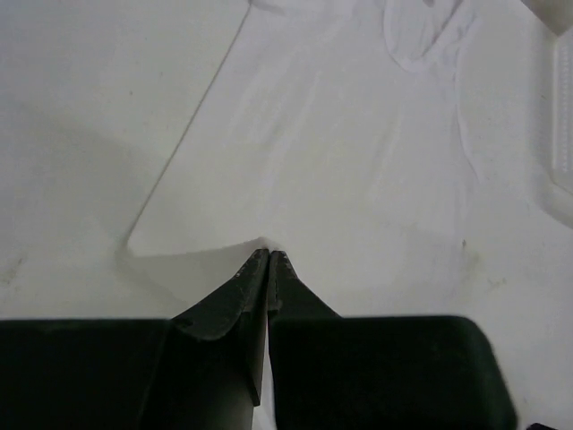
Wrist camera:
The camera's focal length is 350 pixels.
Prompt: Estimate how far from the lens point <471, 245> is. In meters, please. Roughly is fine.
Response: 0.44 meters.

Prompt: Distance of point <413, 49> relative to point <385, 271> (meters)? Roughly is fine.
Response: 0.27 meters.

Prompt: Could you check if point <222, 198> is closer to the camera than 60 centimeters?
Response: Yes.

